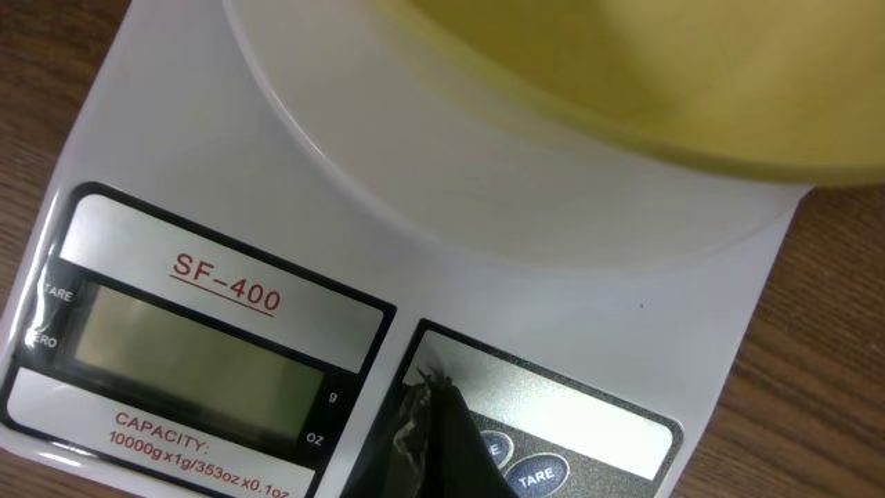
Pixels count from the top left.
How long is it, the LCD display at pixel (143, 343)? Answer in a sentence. From one end to the other, the LCD display at pixel (143, 343) is roughly 5 cm.
